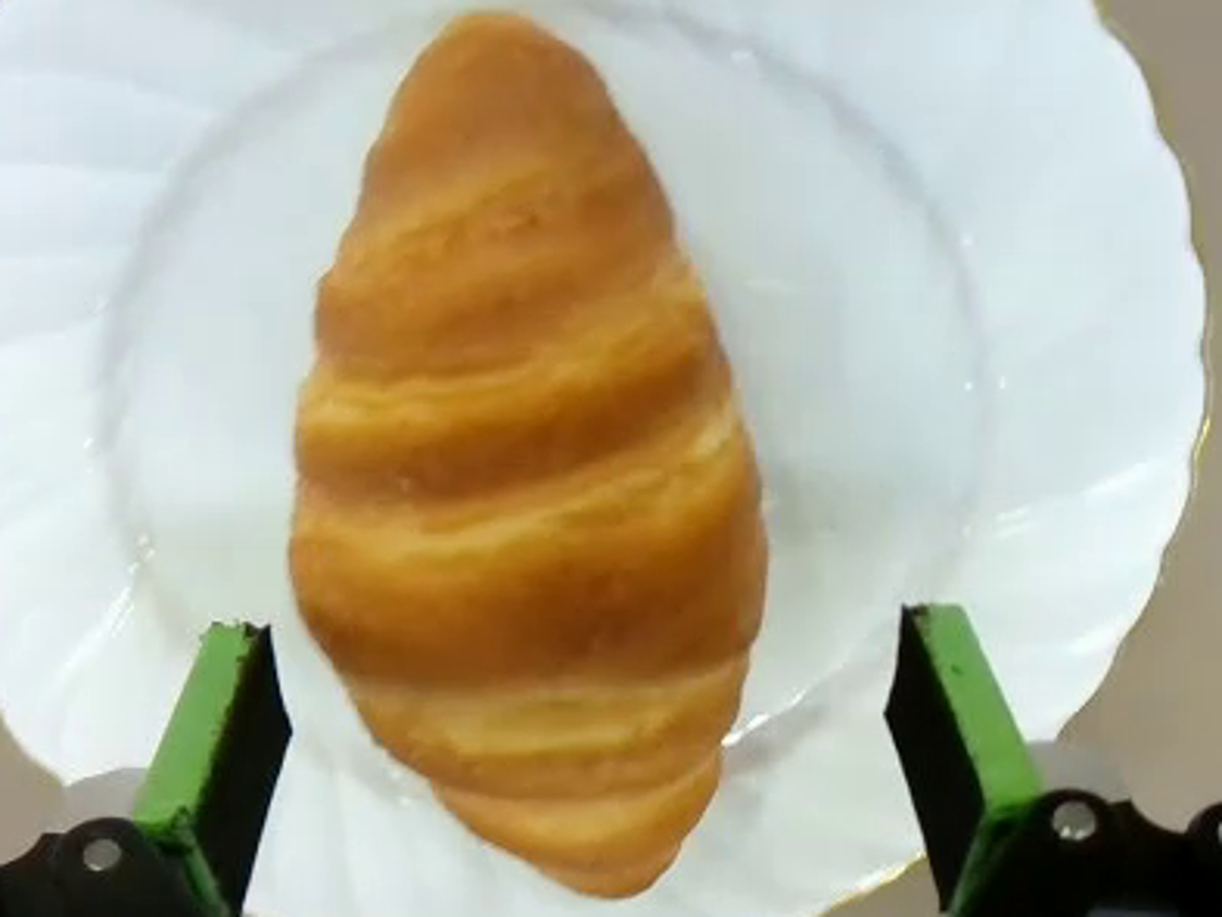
Does the width of the croissant exceed 5 inches?
Answer:
No.
Roughly how far is the plate seen at (999, 129) from the croissant seen at (523, 449) in the actual scene? Use inches. Spell it out.
Answer:
Three inches.
